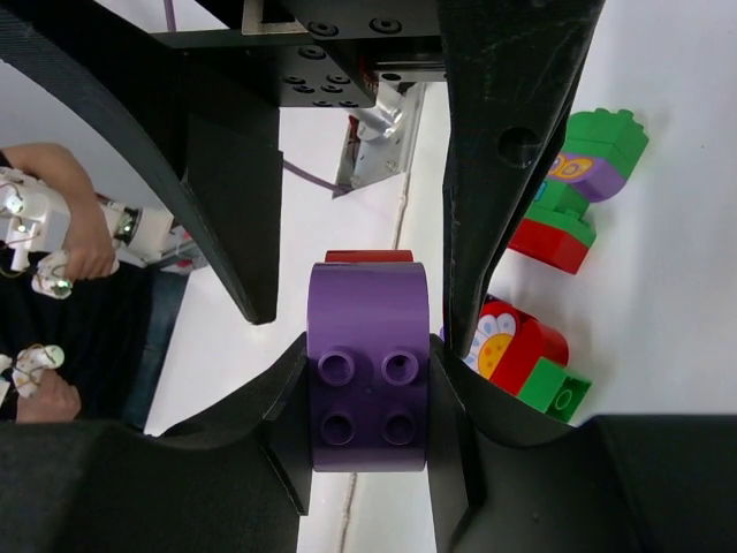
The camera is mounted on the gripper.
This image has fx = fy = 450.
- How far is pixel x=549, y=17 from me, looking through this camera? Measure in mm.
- 62 mm
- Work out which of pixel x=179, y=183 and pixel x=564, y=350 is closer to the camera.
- Pixel x=179, y=183
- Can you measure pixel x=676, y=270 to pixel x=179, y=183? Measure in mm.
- 253 mm
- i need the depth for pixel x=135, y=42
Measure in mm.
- 103 mm
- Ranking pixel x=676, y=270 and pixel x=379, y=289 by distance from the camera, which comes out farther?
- Pixel x=676, y=270
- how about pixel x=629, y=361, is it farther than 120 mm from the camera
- Yes
